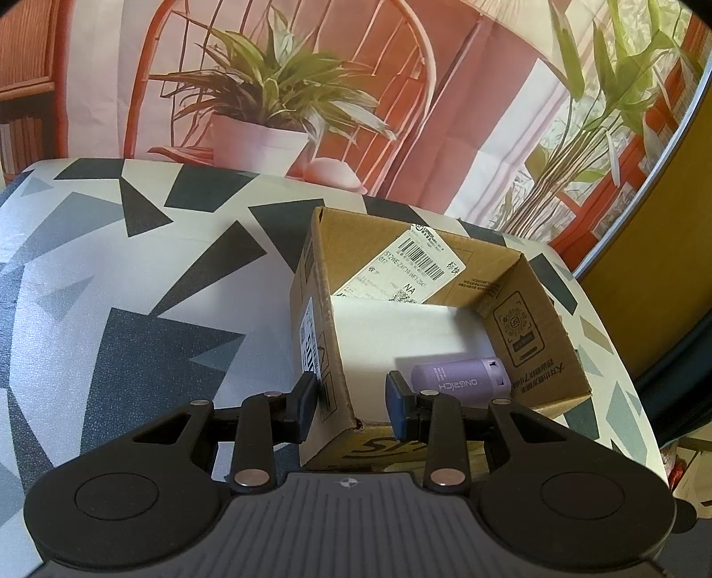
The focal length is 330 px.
- how far away is the purple cylinder at column 459, row 383 from the camera in this shot
(a) 24.2 centimeters
(b) 11.7 centimeters
(c) 50.1 centimeters
- a
- What is the distance between the camera and the open cardboard box at column 530, row 329?
(a) 44.3 centimeters
(b) 16.2 centimeters
(c) 26.8 centimeters
(d) 9.8 centimeters
- c
- Say which is nearer to the lens: the spot at pixel column 285, row 162 or the spot at pixel column 259, row 281.
(a) the spot at pixel column 285, row 162
(b) the spot at pixel column 259, row 281
- b
- Can you estimate how far the spot at pixel column 608, row 374 is from the open cardboard box at column 530, row 329?
(a) 9.5 centimeters
(b) 29.6 centimeters
(c) 16.8 centimeters
(d) 5.4 centimeters
- b
- So how far is the spot at pixel column 285, row 162 from the purple cylinder at column 459, row 383?
(a) 37.7 centimeters
(b) 64.7 centimeters
- a
- If I drew a straight line from the spot at pixel column 604, row 120 to the spot at pixel column 175, row 304, how long would it be?
(a) 68.6 centimeters
(b) 46.6 centimeters
(c) 31.6 centimeters
- a
